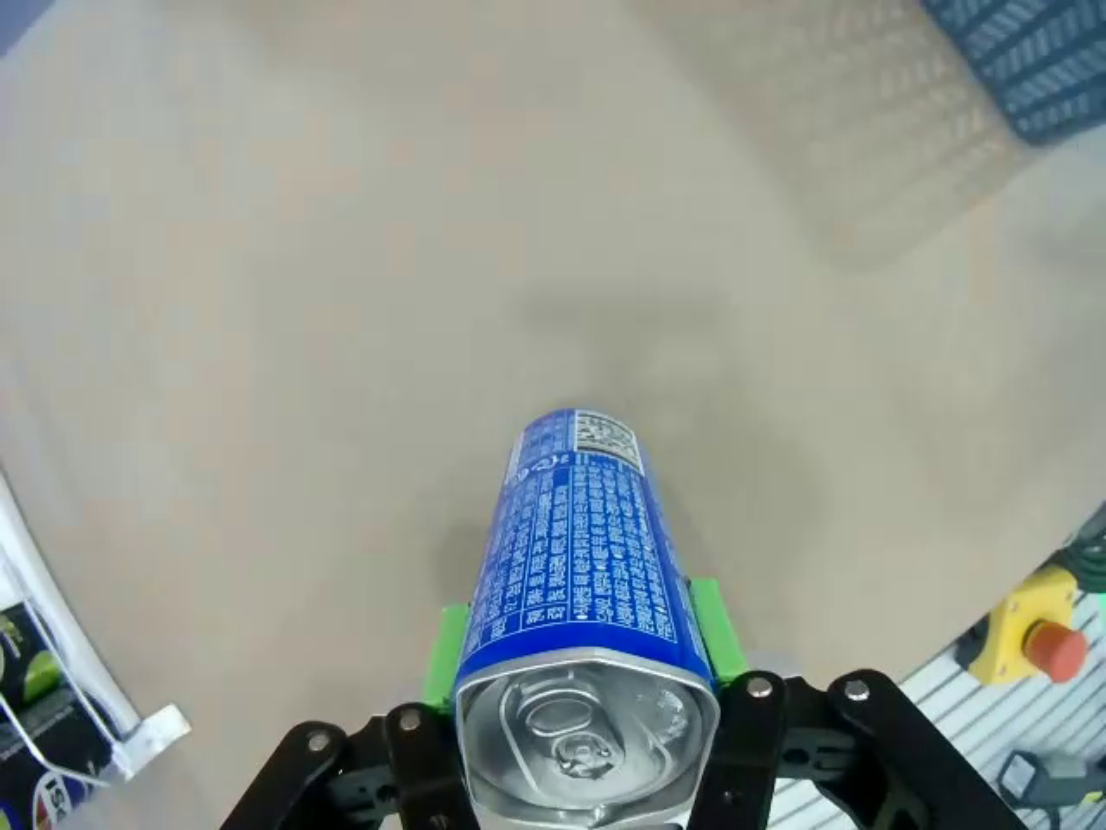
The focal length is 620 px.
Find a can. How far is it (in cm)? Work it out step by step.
Pixel: (578, 554)
Opposite edges: (464, 638), (690, 602)
Size in the image = sqrt((690 - 464)**2 + (638 - 602)**2) = 229 px
Real size ~ 4.5 cm
Distance from the camera = focal length * real size / size in the image = 620 * 4.5 / 229 = 12.2 cm
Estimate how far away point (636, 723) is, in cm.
10.2
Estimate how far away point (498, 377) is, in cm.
24.8
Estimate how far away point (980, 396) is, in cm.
24.8
